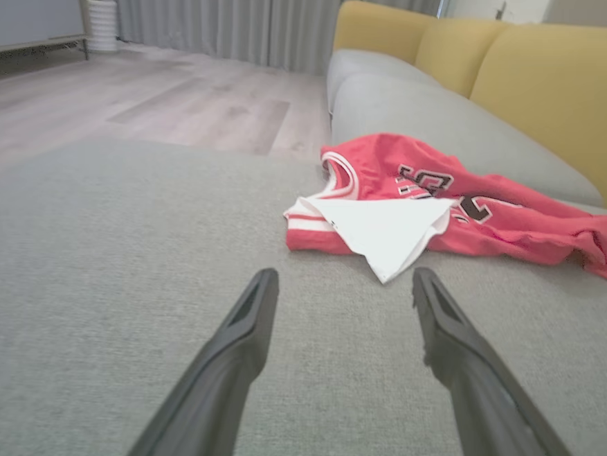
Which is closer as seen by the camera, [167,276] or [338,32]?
[167,276]

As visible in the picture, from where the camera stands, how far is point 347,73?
166.7 centimetres

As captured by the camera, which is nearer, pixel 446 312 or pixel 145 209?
pixel 446 312

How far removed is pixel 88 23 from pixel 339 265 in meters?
3.112

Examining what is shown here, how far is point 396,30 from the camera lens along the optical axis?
2.519 m

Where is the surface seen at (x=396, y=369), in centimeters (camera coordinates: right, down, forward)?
(5.6, 8.6, 19.4)

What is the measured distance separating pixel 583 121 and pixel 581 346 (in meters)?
0.872

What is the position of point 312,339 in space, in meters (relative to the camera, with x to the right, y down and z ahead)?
(0.006, 0.070, 0.207)

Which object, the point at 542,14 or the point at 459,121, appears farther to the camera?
the point at 542,14

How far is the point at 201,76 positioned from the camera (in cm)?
264.6

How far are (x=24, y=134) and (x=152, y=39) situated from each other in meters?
2.672

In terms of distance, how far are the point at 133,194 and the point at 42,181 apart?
0.095 m

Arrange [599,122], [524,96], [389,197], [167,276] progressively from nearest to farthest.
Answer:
[167,276] < [389,197] < [599,122] < [524,96]

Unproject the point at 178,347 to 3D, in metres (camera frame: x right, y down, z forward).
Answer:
(-0.071, 0.069, 0.198)

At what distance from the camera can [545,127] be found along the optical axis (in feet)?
3.139

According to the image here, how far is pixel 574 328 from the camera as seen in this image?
8.98 inches

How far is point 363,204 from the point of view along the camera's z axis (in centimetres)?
29.4

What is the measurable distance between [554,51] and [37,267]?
1341 millimetres

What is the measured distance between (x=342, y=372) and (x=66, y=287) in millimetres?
184

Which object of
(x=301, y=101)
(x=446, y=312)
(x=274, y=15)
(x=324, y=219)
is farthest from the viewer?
(x=274, y=15)

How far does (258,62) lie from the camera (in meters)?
3.560

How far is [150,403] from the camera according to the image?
17.2 centimetres

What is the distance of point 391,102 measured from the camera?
964 millimetres
